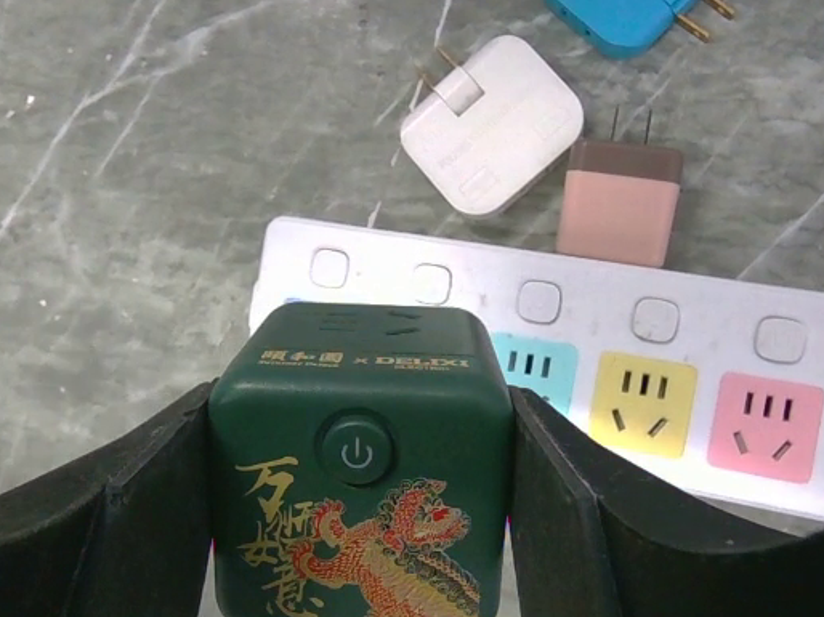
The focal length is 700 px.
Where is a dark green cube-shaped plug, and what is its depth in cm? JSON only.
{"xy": [361, 420], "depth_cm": 12.1}
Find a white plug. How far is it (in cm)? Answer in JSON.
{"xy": [499, 120], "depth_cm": 27.9}
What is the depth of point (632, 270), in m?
0.254
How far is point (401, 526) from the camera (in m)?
0.125
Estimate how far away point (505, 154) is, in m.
0.278
